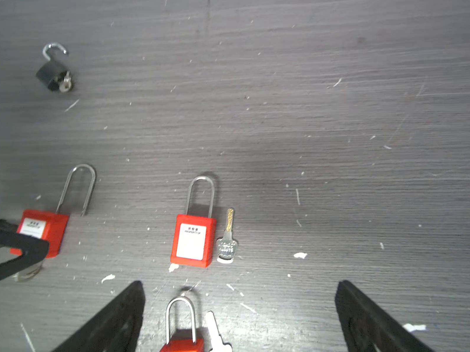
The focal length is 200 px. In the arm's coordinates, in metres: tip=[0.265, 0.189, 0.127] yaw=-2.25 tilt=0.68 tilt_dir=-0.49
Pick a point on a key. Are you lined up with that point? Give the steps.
Key: at (212, 328)
Spot straight below the gripper: (257, 252)
Error right in the image: about -0.047 m
Error up in the image: about -0.070 m
Image right, in the arm's axes = (cos(yaw), sin(yaw)) = (cos(-2.25), sin(-2.25)) = (-0.628, -0.778)
Image up, in the arm's axes = (-sin(yaw), cos(yaw)) = (0.778, -0.628)
Move = error right * image right + error up * image up = -0.047 * (-0.628, -0.778) + (-0.070) * (0.778, -0.628) = (-0.025, 0.081) m
New position = tip + move = (0.265, 0.189) + (-0.025, 0.081) = (0.240, 0.270) m
Length of the move = sqrt((-0.025)^2 + 0.081^2) = 0.085 m
Lined up (within 0.02 m)? 0.085 >= 0.02, so no
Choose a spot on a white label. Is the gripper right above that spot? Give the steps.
White label: at (193, 232)
Spot straight below the gripper: (257, 252)
Error right in the image: about -0.063 m
Error up in the image: about 0.020 m
Image right, in the arm's axes = (cos(yaw), sin(yaw)) = (cos(-2.25), sin(-2.25)) = (-0.628, -0.778)
Image up, in the arm's axes = (-sin(yaw), cos(yaw)) = (0.778, -0.628)
Move = error right * image right + error up * image up = -0.063 * (-0.628, -0.778) + 0.020 * (0.778, -0.628) = (0.055, 0.036) m
New position = tip + move = (0.265, 0.189) + (0.055, 0.036) = (0.320, 0.225) m
Length of the move = sqrt(0.055^2 + 0.036^2) = 0.066 m
Lined up (within 0.02 m)? 0.066 >= 0.02, so no
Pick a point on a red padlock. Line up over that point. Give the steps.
Red padlock: at (44, 225)
Spot straight below the gripper: (257, 252)
Error right in the image: about -0.233 m
Error up in the image: about 0.027 m
Image right, in the arm's axes = (cos(yaw), sin(yaw)) = (cos(-2.25), sin(-2.25)) = (-0.628, -0.778)
Image up, in the arm's axes = (-sin(yaw), cos(yaw)) = (0.778, -0.628)
Move = error right * image right + error up * image up = -0.233 * (-0.628, -0.778) + 0.027 * (0.778, -0.628) = (0.167, 0.164) m
New position = tip + move = (0.265, 0.189) + (0.167, 0.164) = (0.432, 0.353) m
Length of the move = sqrt(0.167^2 + 0.164^2) = 0.234 m
Already lined up (within 0.02 m)? 0.234 >= 0.02, so no
